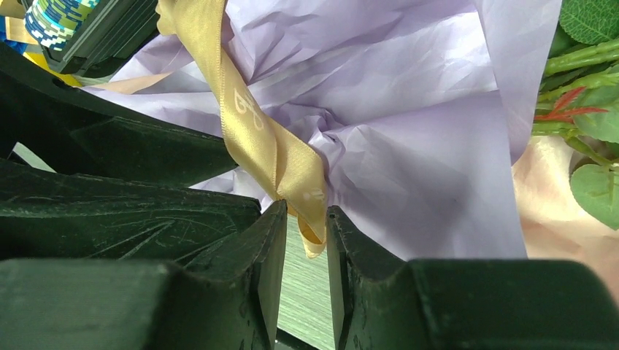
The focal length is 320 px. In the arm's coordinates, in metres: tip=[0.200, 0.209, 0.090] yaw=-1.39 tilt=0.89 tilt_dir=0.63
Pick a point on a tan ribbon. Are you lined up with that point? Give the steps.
Tan ribbon: at (276, 157)
Spot straight below the gripper: (304, 211)
Gap right in the picture ≈ -0.009 m
Gap up in the picture ≈ 0.026 m
Picture right, in the arm's axes = (cos(yaw), sin(yaw)) = (cos(-1.39), sin(-1.39)) = (0.180, -0.984)
Picture up, in the arm's axes = (-sin(yaw), cos(yaw)) = (0.984, 0.180)
Move = gap right * picture right + gap up * picture up = -0.009 * (0.180, -0.984) + 0.026 * (0.984, 0.180) = (0.024, 0.014) m
Target = tip + move = (0.200, 0.209) + (0.024, 0.014) = (0.224, 0.223) m
Length of the move = sqrt(0.024^2 + 0.014^2) = 0.028 m
Lined up (within 0.02 m)? 0.028 >= 0.02, so no
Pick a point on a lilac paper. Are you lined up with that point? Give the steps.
Lilac paper: at (374, 74)
Spot straight below the gripper: (304, 211)
Gap right in the picture ≈ 0.020 m
Gap up in the picture ≈ 0.069 m
Picture right, in the arm's axes = (cos(yaw), sin(yaw)) = (cos(-1.39), sin(-1.39)) = (0.180, -0.984)
Picture up, in the arm's axes = (-sin(yaw), cos(yaw)) = (0.984, 0.180)
Move = gap right * picture right + gap up * picture up = 0.020 * (0.180, -0.984) + 0.069 * (0.984, 0.180) = (0.071, -0.007) m
Target = tip + move = (0.200, 0.209) + (0.071, -0.007) = (0.271, 0.202) m
Length of the move = sqrt(0.071^2 + (-0.007)^2) = 0.071 m
Lined up (within 0.02 m)? 0.071 >= 0.02, so no
